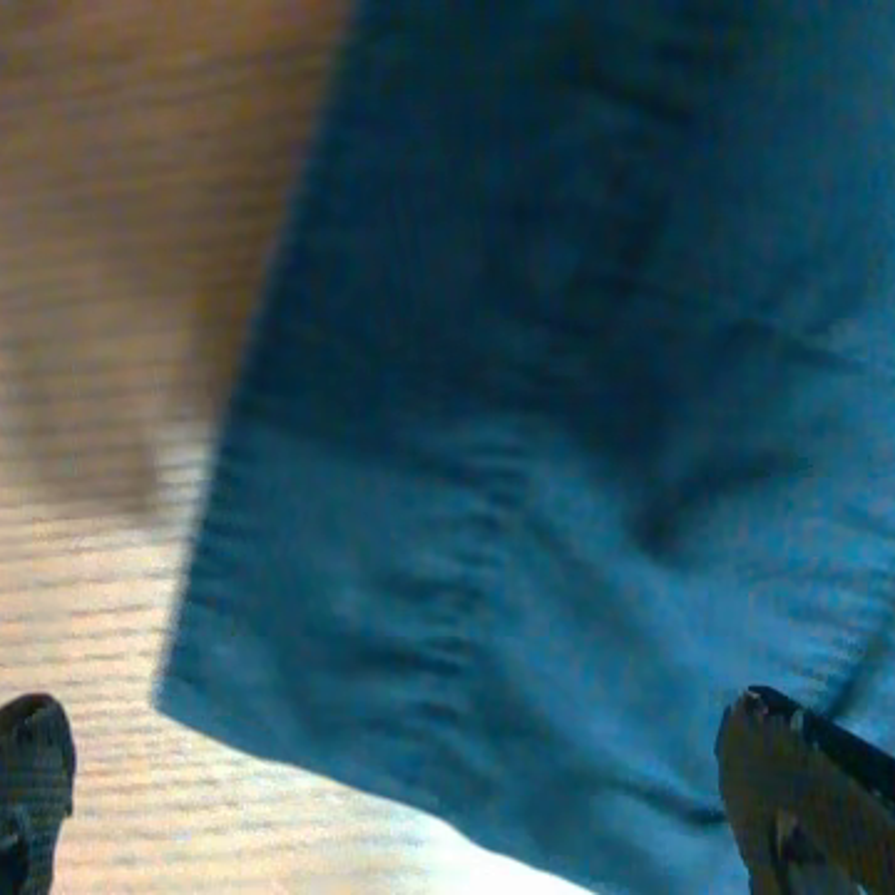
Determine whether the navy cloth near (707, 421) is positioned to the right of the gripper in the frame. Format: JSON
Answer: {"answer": true}
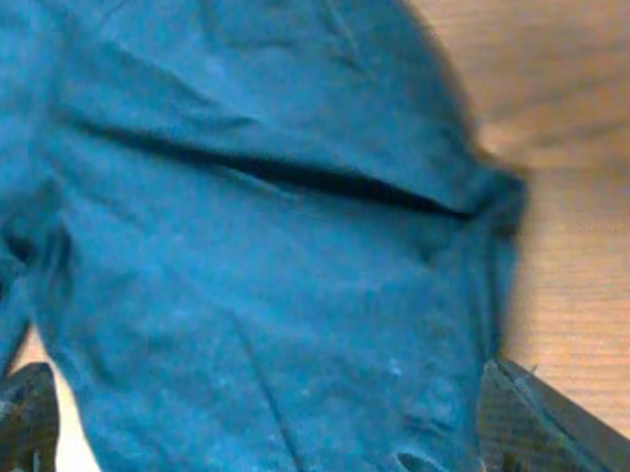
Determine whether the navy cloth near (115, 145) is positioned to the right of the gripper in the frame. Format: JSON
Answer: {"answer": false}
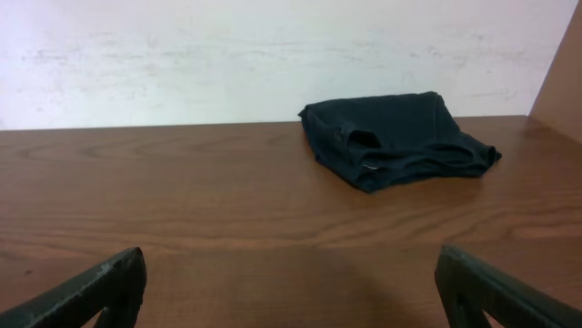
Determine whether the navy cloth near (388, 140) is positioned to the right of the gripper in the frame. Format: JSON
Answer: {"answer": true}
